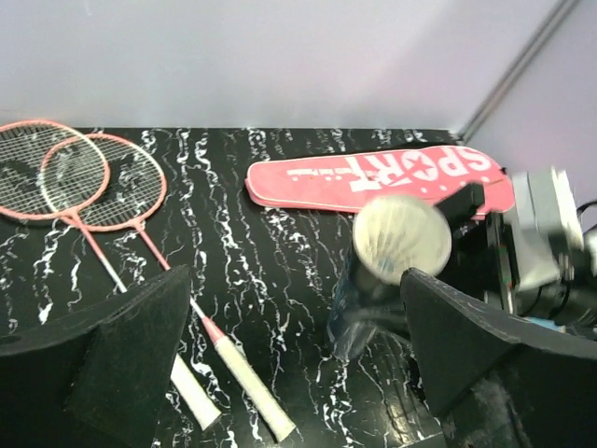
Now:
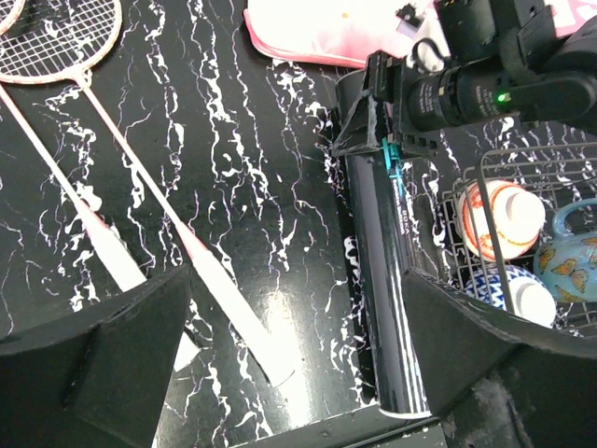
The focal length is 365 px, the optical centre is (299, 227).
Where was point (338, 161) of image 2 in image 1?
[316, 271]
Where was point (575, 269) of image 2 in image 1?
hidden
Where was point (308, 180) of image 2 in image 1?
[295, 285]
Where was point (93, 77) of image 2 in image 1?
[146, 224]
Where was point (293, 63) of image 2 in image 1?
[279, 209]
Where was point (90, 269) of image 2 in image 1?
hidden
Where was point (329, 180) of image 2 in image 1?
[311, 284]
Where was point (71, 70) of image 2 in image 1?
[132, 221]
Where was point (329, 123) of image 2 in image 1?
[307, 246]
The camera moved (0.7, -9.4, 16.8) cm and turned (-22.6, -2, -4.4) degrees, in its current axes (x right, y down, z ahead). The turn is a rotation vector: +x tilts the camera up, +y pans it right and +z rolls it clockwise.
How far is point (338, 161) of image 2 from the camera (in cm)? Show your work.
Same point in image 1: (316, 271)
Lens distortion: small
With the camera's turn undone = (316, 271) rotated by (22.6, 2, 4.4) degrees = (332, 126)
Shift in y = 126 - 161 = -35 px
Pixels from centre = 126 - 227 = -101 px
Depth = (focal length * move down - pixels from centre * move ahead) / shift = (365 * (-9.4) - (-101) * 16.8) / (-35) = (-3431 - (-1696.8)) / (-35) = -1734.2 / (-35) = 49.5 cm
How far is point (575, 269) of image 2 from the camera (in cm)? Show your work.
Same point in image 1: hidden, so can't triangulate
Estimated depth ≈ 43.8 cm
